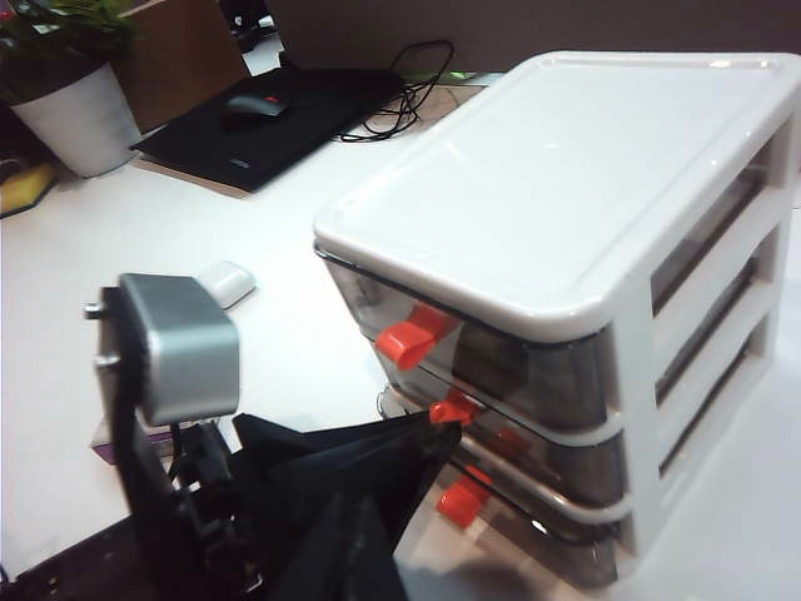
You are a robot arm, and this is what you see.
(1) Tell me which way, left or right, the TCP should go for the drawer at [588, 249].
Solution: Right
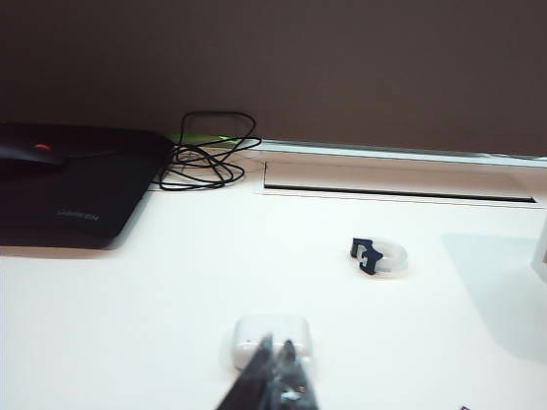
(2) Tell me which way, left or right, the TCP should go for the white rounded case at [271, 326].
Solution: Left
